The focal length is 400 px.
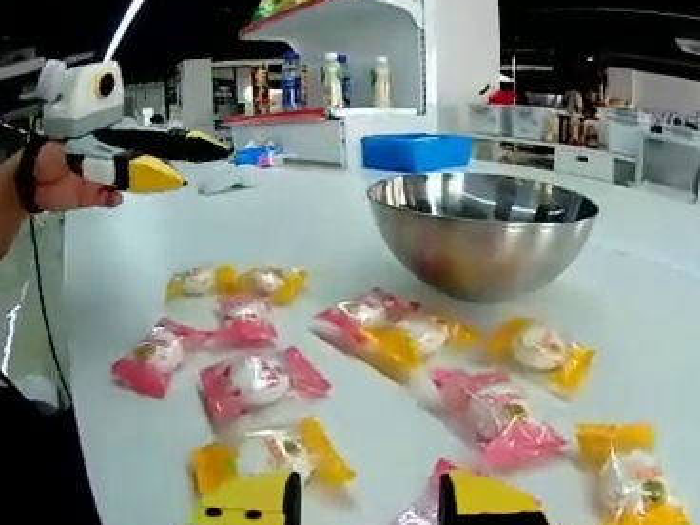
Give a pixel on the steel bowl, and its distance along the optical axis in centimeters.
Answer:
(480, 233), 24.9 centimeters

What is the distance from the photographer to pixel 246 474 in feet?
0.505

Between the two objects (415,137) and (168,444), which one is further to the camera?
(415,137)

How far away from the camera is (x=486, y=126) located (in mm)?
2714

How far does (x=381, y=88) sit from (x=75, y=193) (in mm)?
1076

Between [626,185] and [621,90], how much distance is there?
5242 mm

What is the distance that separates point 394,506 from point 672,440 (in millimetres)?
163

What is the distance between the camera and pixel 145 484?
0.162 meters

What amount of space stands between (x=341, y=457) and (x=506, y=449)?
7.9cm

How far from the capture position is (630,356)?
0.772 ft

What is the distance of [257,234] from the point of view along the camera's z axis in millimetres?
546

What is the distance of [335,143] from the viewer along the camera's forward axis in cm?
108.3

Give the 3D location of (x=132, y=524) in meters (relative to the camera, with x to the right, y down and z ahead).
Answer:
(-0.103, 0.119, 0.137)

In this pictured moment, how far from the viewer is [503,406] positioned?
0.185 metres

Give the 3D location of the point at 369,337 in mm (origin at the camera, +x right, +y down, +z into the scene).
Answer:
(13, 50, 265)

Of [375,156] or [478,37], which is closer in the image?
[375,156]

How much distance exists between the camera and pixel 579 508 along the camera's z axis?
13.4cm

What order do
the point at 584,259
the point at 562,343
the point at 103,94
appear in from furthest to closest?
1. the point at 584,259
2. the point at 103,94
3. the point at 562,343
